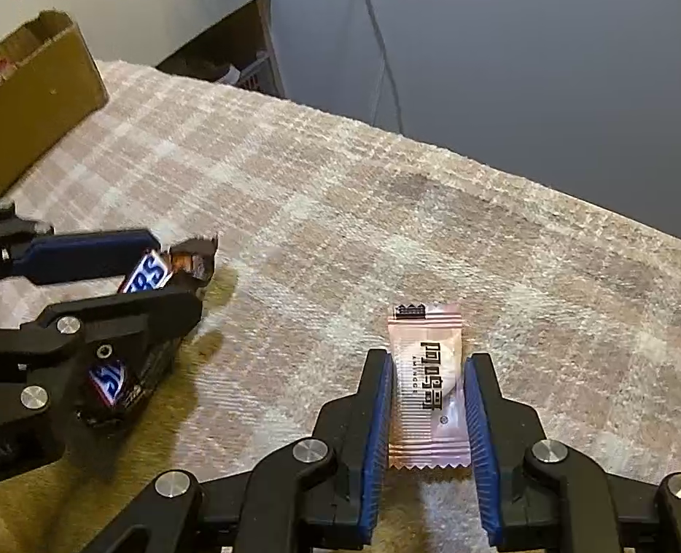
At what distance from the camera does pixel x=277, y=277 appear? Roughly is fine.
165mm
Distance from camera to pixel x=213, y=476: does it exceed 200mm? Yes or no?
no
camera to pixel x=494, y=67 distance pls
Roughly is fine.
531mm
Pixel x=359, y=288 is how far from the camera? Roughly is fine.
155mm
